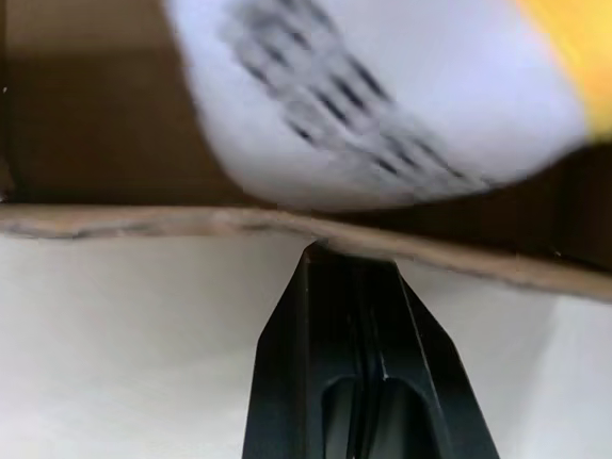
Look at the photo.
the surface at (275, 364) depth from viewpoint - 0.06 meters.
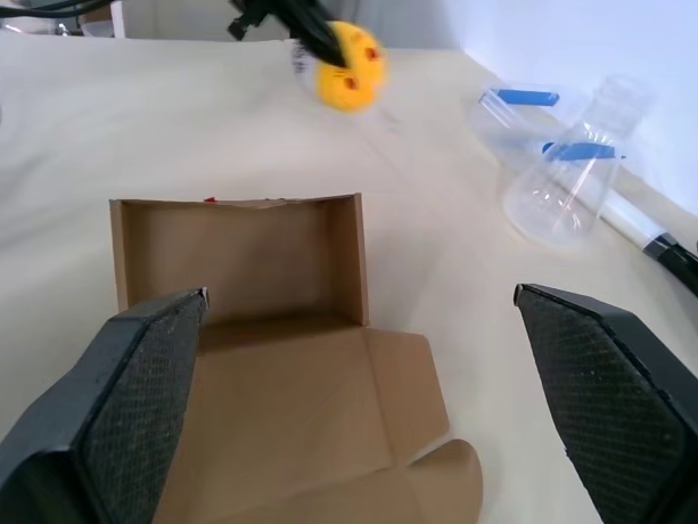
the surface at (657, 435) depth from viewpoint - 0.06 meters.
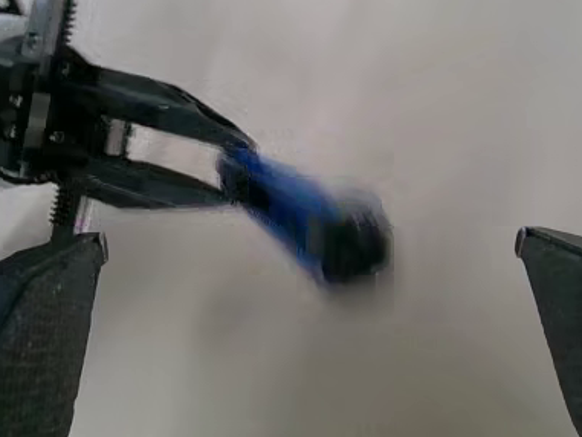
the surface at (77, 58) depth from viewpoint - 0.20 meters.
